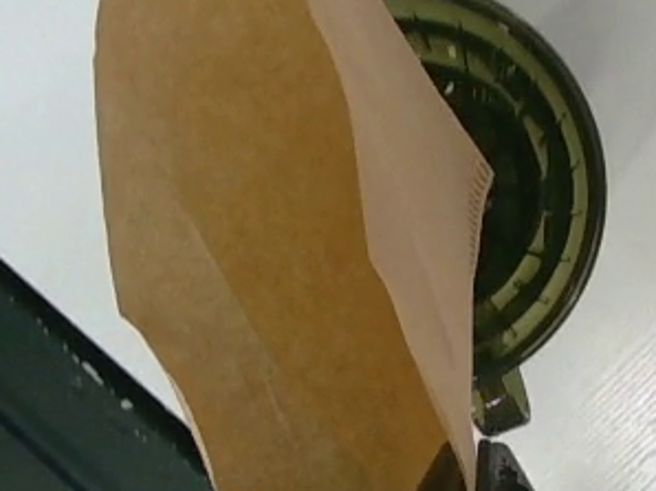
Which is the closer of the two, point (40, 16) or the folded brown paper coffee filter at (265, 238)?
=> That's the folded brown paper coffee filter at (265, 238).
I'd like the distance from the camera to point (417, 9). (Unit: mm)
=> Somewhere near 220mm.
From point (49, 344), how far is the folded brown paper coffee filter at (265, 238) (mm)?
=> ~396mm
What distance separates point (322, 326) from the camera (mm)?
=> 124mm or so.
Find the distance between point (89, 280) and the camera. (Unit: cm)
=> 48.3cm from the camera.
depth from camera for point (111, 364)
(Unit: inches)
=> Estimated at 19.1in.
